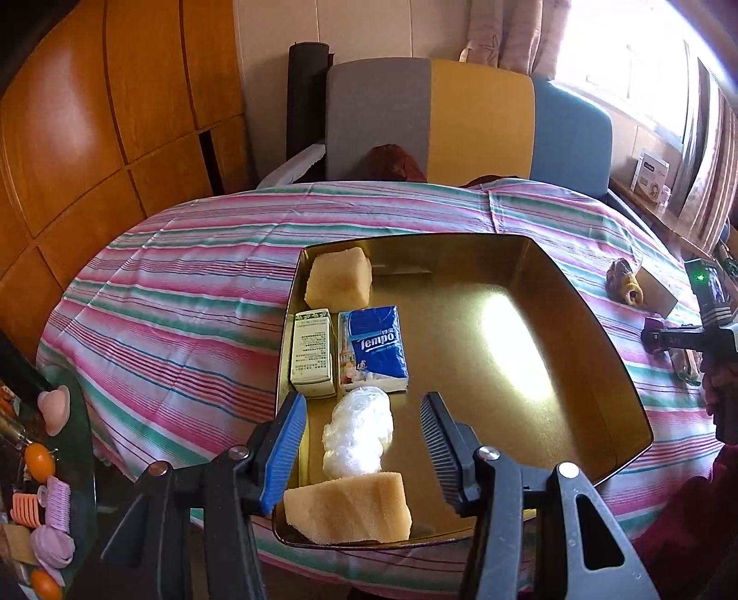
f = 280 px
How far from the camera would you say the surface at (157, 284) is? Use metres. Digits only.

0.354

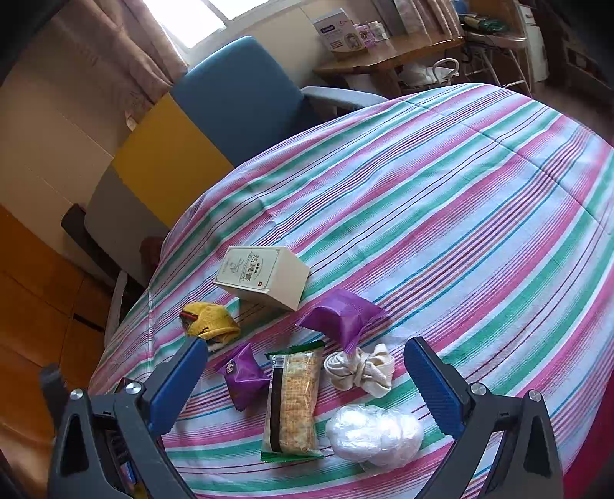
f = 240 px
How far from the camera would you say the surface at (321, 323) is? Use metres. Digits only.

0.188

